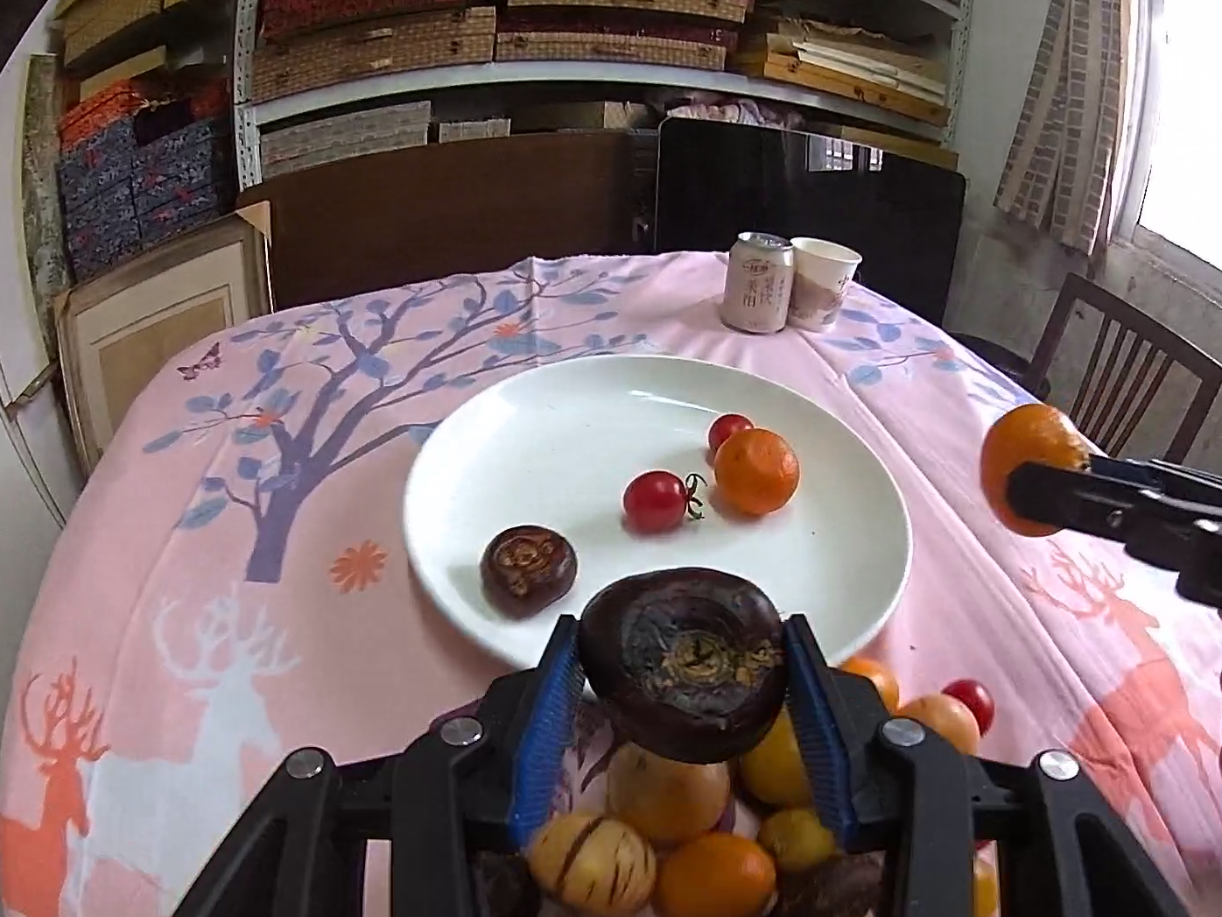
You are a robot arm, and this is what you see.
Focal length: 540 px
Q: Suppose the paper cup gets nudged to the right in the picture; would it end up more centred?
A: No
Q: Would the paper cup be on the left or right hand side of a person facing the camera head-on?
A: Left
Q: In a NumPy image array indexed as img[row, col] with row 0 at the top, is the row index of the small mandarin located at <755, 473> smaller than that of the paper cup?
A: No
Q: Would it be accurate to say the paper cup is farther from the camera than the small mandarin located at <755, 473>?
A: Yes
